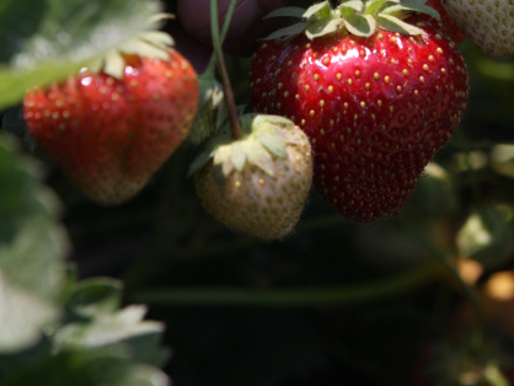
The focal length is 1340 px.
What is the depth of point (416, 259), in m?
0.331
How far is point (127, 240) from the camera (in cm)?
37.4
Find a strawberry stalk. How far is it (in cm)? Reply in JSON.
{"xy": [217, 38], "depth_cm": 20.1}
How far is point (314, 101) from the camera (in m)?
0.212
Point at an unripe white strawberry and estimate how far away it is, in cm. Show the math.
Position in the image: (258, 178)
Edge pixels: (228, 226), (294, 124)
Size in the image = √((294 − 228)² + (226 − 124)²) = 121 px
Physical size ≈ 1.8 cm
Distance = focal length × physical size / size in the image = 1340 × 1.8 / 121 = 19.9 cm
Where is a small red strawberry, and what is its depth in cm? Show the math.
Position in the image: (365, 98)
Edge pixels: (341, 5), (395, 212)
Size in the image = √((395 − 341)² + (212 − 5)²) = 214 px
Physical size ≈ 3.4 cm
Distance = focal length × physical size / size in the image = 1340 × 3.4 / 214 = 21.3 cm
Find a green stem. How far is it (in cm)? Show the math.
Position in the image: (292, 293)
Edge pixels: (134, 300), (444, 273)
Size in the image = √((444 − 134)² + (300 − 273)²) = 311 px
Physical size ≈ 6.8 cm
Distance = focal length × physical size / size in the image = 1340 × 6.8 / 311 = 29.3 cm
